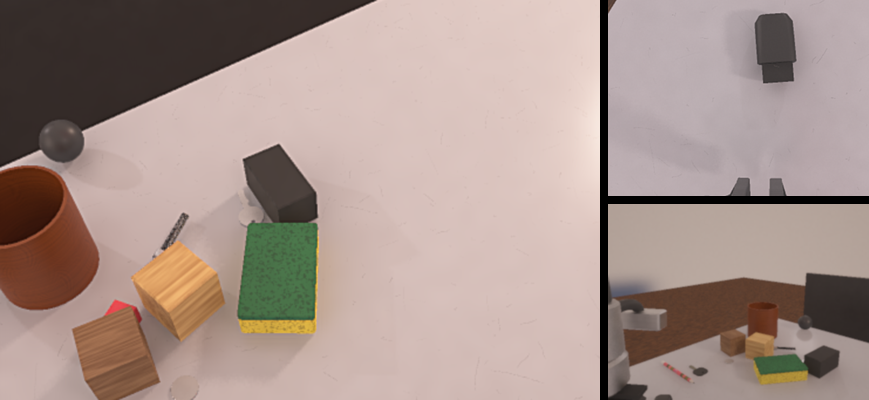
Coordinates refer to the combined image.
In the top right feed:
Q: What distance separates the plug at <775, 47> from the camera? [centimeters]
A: Somewhere near 13.0 cm.
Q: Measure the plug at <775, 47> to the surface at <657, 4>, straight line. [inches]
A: It comes to 4.9 in.
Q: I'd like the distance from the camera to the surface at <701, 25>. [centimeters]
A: About 15.5 cm.
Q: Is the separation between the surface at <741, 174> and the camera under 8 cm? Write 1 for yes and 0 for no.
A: 0
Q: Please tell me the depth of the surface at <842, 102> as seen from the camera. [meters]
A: 0.140 m, roughly.
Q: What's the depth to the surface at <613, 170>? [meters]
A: I'd estimate 0.191 m.
